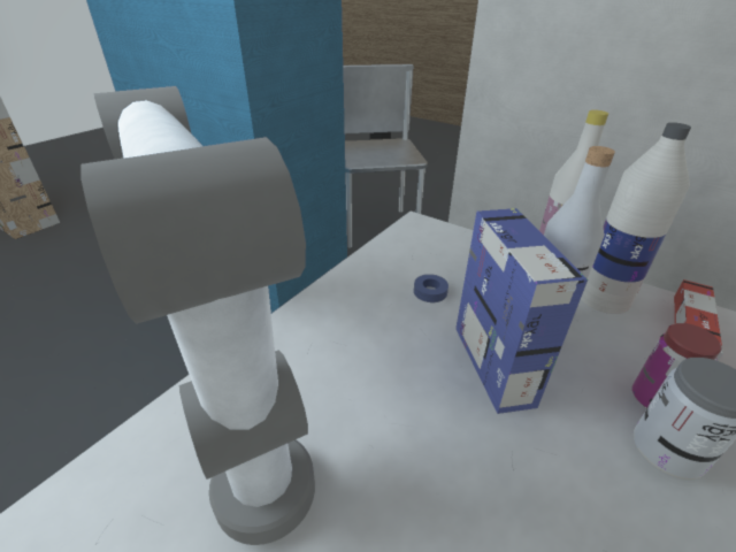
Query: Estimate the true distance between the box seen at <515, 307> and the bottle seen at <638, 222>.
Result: The actual distance between the box seen at <515, 307> and the bottle seen at <638, 222> is close to 30.7 cm.
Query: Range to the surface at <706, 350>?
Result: From the viewpoint of this photo, the surface at <706, 350> is 49.9 cm away.
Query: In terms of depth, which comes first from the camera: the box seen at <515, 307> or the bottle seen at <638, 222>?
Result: For the box seen at <515, 307> versus the bottle seen at <638, 222>, closer to the camera is the box.
